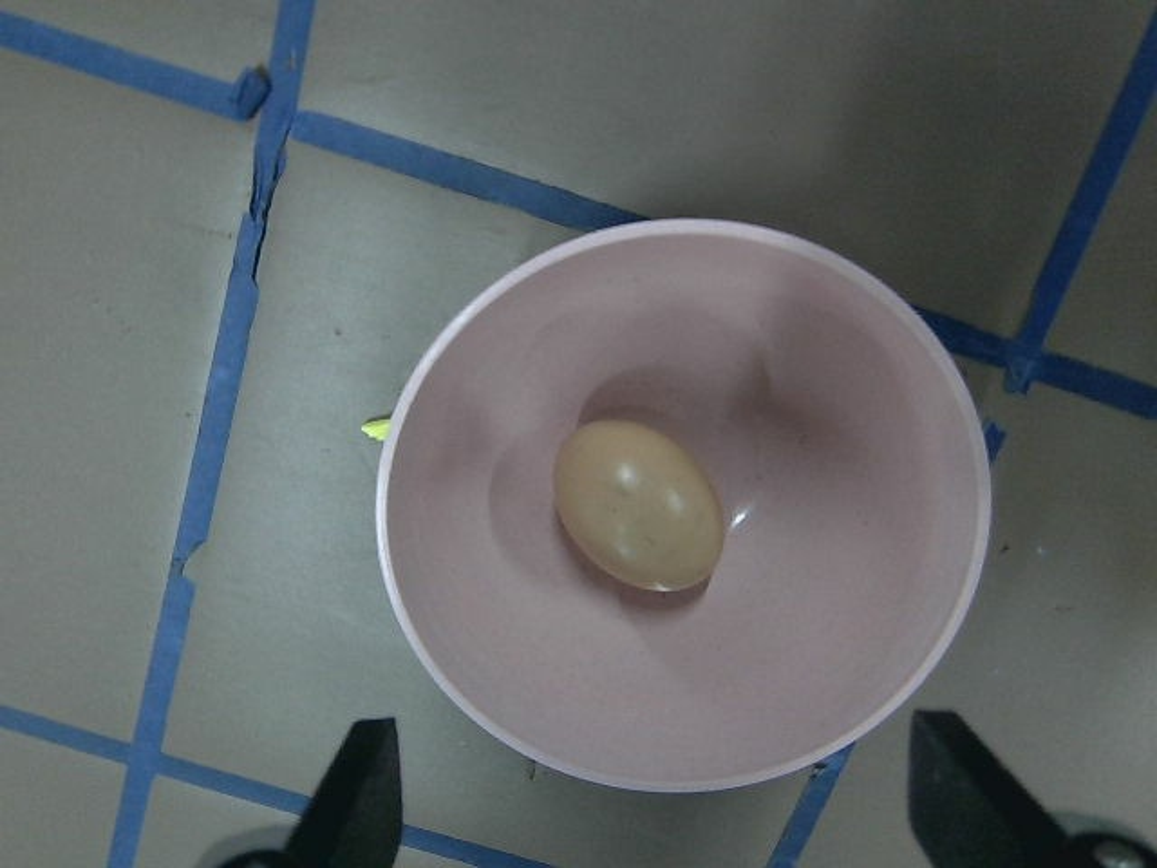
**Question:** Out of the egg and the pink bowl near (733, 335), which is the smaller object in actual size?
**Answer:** the egg

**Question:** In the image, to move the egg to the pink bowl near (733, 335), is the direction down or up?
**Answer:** up

